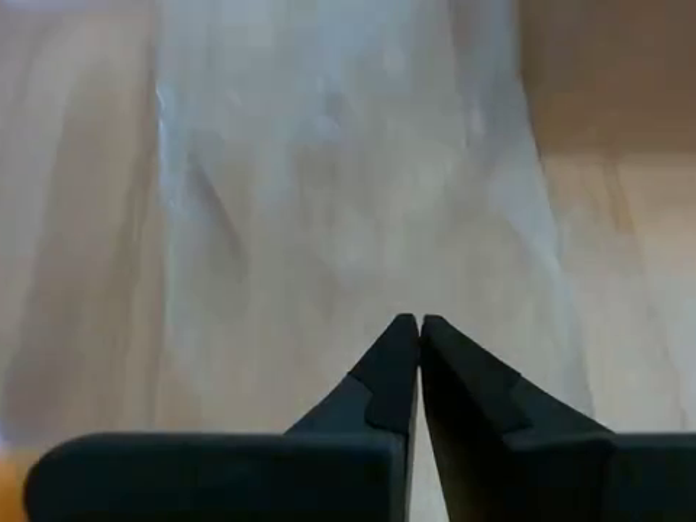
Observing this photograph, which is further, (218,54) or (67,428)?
(218,54)

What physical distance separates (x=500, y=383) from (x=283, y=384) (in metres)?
0.21

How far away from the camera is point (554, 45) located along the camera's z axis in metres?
0.30

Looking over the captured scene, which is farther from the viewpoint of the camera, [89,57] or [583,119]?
[89,57]

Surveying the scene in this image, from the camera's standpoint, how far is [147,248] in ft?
1.01

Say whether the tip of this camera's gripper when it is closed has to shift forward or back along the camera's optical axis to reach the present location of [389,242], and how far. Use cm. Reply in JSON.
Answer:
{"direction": "forward", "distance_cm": 17.8}

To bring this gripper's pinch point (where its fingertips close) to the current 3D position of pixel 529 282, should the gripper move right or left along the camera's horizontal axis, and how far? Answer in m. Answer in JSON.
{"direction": "right", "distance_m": 0.087}

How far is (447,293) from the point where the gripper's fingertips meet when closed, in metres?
0.17

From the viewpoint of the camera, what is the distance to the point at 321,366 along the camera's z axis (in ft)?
0.87

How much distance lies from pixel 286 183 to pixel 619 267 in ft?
0.69

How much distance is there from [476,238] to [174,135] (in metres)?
0.22

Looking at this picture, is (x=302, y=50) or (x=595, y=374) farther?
(x=302, y=50)

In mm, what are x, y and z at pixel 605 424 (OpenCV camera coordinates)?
(135, 85, 234)

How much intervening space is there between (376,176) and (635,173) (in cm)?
16.4

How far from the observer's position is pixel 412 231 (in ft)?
0.94

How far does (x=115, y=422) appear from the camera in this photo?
271 millimetres

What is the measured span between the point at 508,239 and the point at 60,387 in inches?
10.86

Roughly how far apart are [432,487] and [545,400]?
0.638 feet

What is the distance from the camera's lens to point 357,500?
3.6 cm

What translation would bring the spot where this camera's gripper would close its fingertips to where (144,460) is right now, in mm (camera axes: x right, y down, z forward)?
(-35, -4, -72)

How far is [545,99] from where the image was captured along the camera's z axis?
308 mm

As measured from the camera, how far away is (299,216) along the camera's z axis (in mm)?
301

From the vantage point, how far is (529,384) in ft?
0.23

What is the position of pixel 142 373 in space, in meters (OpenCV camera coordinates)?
(-0.117, 0.065, 0.279)

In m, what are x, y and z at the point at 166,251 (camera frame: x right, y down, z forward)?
(-0.113, -0.006, 0.305)
